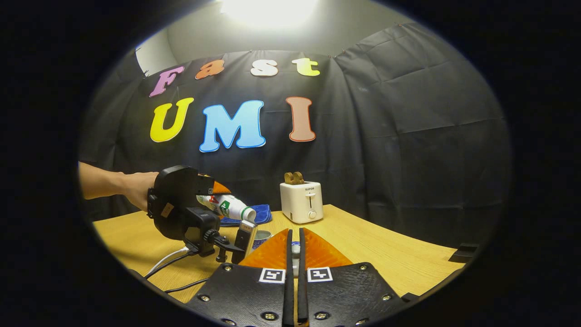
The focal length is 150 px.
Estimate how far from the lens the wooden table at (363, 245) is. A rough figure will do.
11in

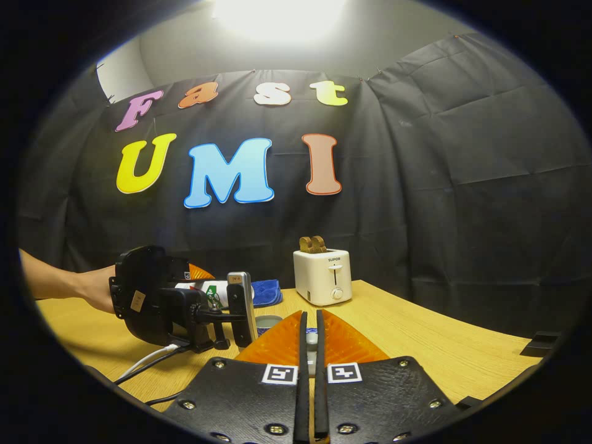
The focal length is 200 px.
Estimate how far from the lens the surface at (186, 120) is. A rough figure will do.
30in

